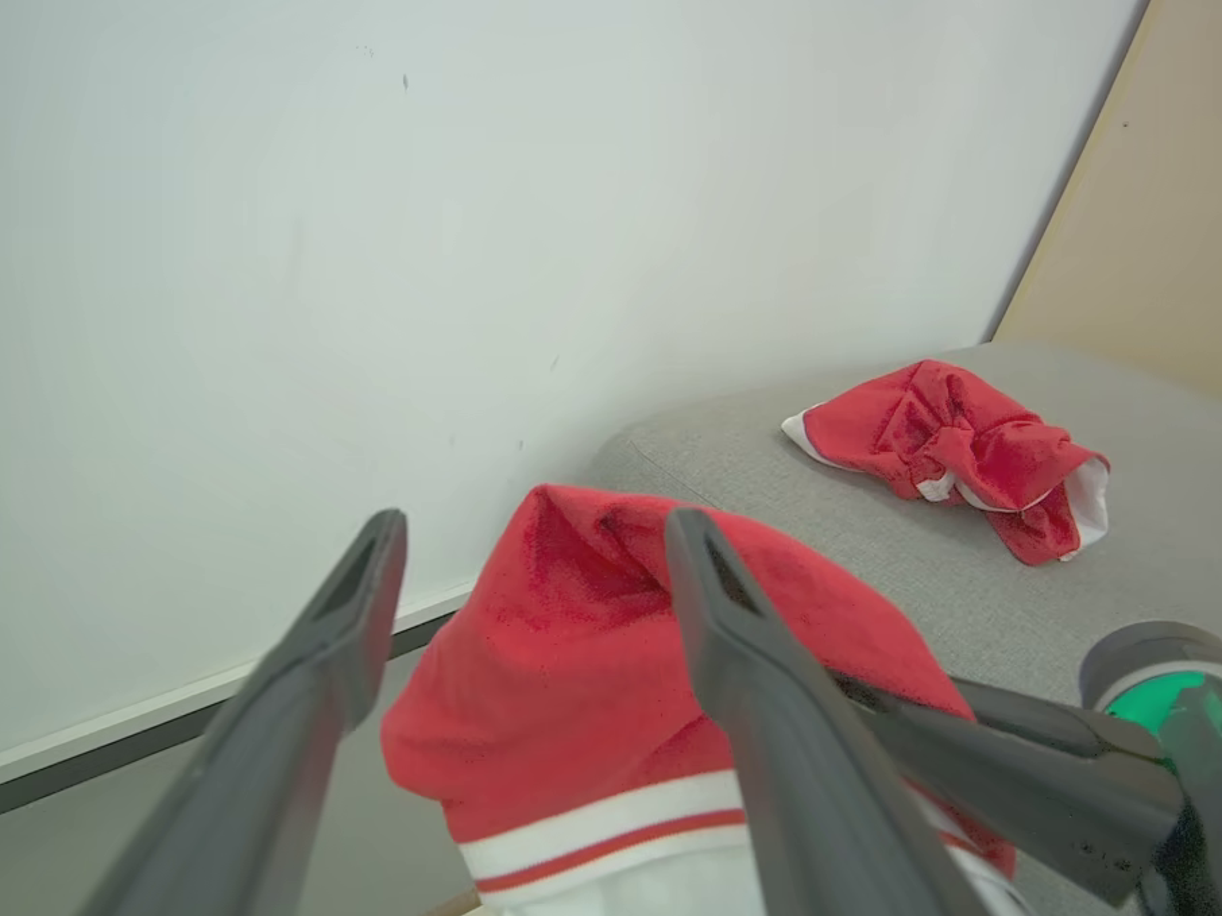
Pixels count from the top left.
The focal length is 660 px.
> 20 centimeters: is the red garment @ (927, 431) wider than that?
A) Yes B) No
B
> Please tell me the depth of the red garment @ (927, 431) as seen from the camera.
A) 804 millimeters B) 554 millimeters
B
